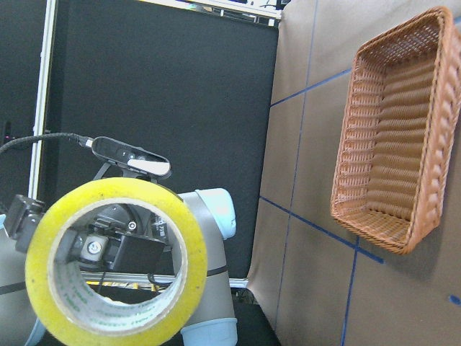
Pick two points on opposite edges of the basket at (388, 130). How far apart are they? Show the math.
True size: about 34.9 cm
Opposite edges: (378, 246), (419, 15)
Size in the image = sqrt((419 - 378)^2 + (246 - 15)^2) = 235 px
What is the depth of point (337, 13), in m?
0.896
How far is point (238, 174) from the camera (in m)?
1.467
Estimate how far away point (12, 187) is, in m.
1.269
